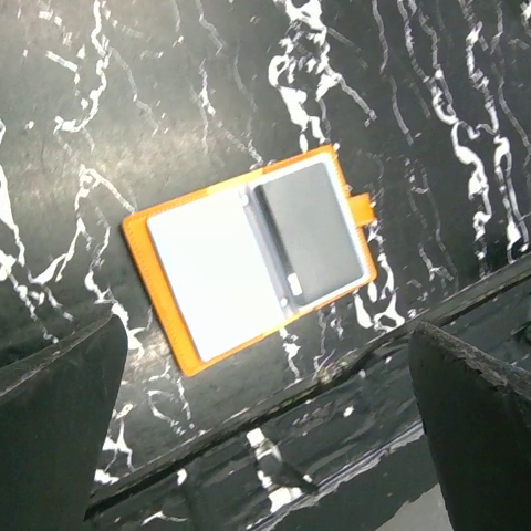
Input: How far left or right of the fingertips is the card holder at 249,249 (centimeters)? Format: JSON Positive means left.
Output: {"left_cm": 1.2}
Input: depth from camera for the card holder at 249,249
Measure in centimeters. Format: JSON
Output: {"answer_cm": 30.8}
